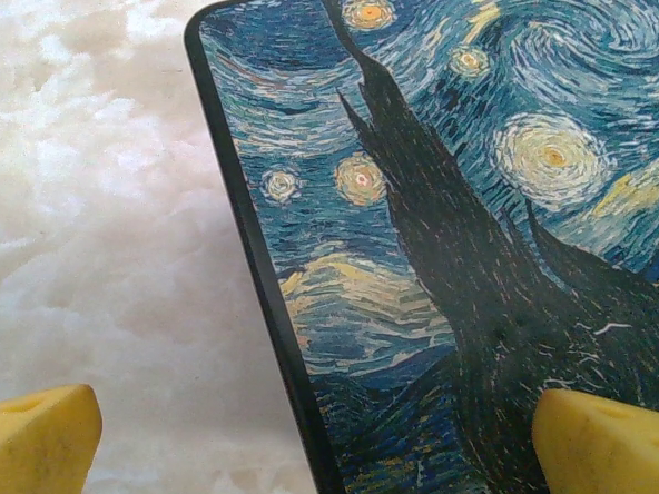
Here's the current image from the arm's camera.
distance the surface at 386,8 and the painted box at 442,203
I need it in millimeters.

72

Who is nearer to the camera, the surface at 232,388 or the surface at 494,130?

surface at 494,130

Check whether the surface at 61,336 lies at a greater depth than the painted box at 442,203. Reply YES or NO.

YES

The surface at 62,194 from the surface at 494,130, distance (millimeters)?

195

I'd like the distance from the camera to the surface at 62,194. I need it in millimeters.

208

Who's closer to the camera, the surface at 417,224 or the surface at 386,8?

surface at 417,224

